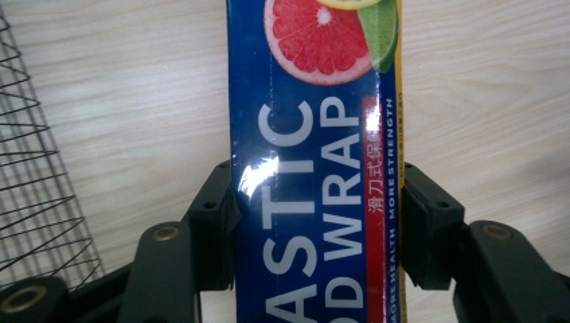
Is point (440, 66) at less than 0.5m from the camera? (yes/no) Yes
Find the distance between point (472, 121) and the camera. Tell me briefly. Somewhere near 0.257m.
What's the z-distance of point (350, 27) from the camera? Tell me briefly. 0.079m or so.
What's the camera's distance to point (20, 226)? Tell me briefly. 0.198m from the camera.
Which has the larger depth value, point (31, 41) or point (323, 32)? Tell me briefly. Point (31, 41).
